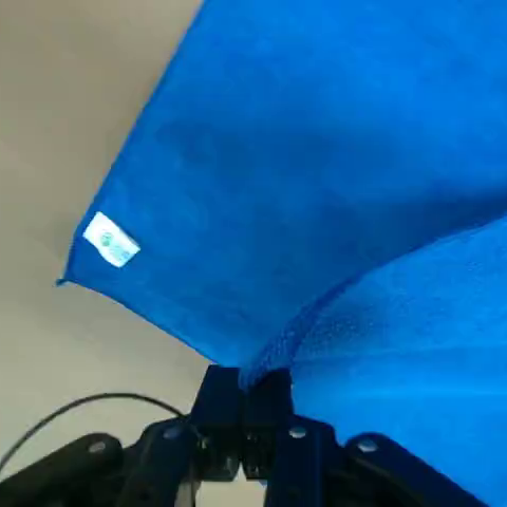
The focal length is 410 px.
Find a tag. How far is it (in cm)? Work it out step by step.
Pixel: (112, 240)
Endpoints: (89, 222), (130, 260)
Size in pixels = sqrt((130 - 89)^2 + (260 - 222)^2) = 56 px
Real size ≈ 3.6 cm
Distance from the camera = focal length * real size / size in pixels = 410 * 3.6 / 56 = 26.4 cm
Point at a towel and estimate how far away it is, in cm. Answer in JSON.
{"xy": [377, 158], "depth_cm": 22.1}
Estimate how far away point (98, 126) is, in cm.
23.7
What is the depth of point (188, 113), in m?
0.23
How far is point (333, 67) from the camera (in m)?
0.20
